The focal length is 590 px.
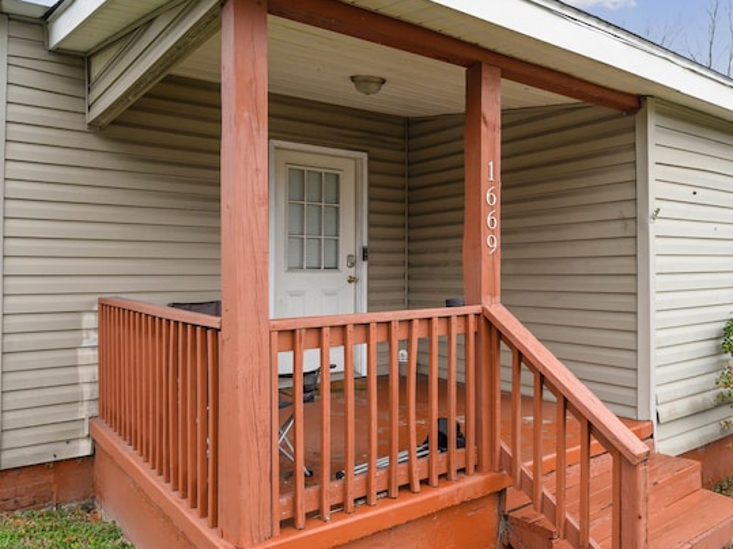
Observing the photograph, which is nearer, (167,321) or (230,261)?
(230,261)

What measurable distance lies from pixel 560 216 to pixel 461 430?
1837 mm

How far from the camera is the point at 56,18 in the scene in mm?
3142

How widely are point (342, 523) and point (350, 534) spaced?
0.06m

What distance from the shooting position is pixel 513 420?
2.65 metres

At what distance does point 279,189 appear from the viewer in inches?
171

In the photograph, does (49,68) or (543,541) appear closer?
(543,541)

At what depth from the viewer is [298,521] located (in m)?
2.13

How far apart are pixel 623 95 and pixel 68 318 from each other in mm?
3522

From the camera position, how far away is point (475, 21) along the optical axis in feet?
8.21

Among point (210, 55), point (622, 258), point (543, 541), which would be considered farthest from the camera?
point (622, 258)

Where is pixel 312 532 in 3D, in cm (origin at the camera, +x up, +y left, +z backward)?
(-92, 19, -212)

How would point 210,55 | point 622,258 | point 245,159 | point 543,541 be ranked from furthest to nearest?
point 622,258, point 210,55, point 543,541, point 245,159

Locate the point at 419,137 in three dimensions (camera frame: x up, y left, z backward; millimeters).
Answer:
(1156, -449, -5012)

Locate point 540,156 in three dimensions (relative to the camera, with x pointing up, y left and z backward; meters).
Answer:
(0.83, -1.22, -4.16)

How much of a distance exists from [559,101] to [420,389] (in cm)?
230

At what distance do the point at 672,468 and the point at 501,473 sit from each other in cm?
126

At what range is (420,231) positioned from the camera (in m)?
5.05

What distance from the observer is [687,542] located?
8.60 ft

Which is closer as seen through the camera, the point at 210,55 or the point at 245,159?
the point at 245,159

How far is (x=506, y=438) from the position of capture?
324cm

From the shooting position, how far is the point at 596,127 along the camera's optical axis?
12.7 feet

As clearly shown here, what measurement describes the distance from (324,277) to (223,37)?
2.64 metres
